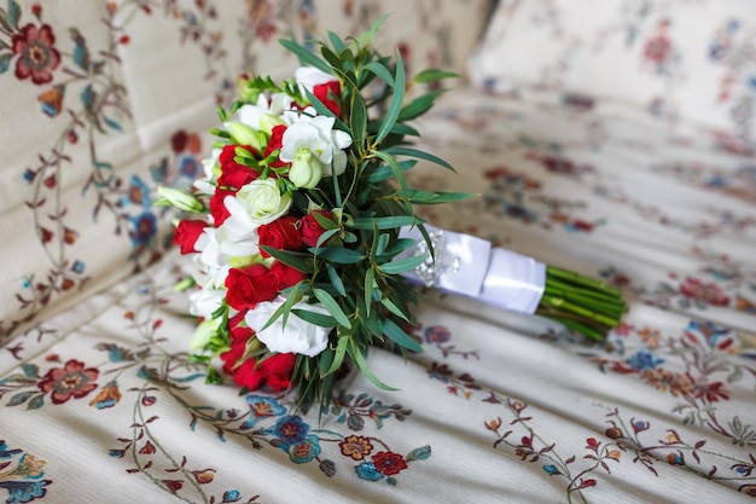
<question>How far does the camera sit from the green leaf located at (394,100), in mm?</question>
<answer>The green leaf located at (394,100) sits about 502 millimetres away.</answer>
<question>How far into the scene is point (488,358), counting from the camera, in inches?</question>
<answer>Roughly 23.2 inches from the viewpoint.</answer>
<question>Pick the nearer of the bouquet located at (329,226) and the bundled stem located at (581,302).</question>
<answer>The bouquet is nearer the lens.</answer>
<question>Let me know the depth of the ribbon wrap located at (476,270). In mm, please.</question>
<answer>The depth is 582 millimetres.</answer>
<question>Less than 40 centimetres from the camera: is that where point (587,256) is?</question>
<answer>no</answer>
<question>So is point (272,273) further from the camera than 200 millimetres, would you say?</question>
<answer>yes</answer>
